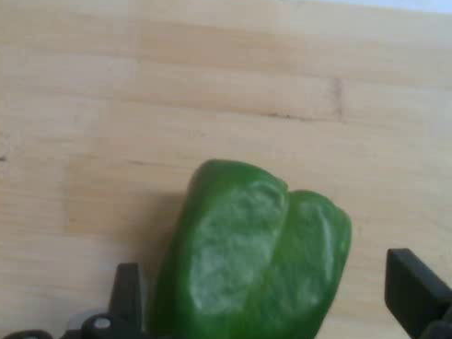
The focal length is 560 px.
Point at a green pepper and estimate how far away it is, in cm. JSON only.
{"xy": [250, 273], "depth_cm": 20.1}
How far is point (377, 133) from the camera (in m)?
0.28
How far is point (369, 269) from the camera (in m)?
0.26
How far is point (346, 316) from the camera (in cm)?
25.4
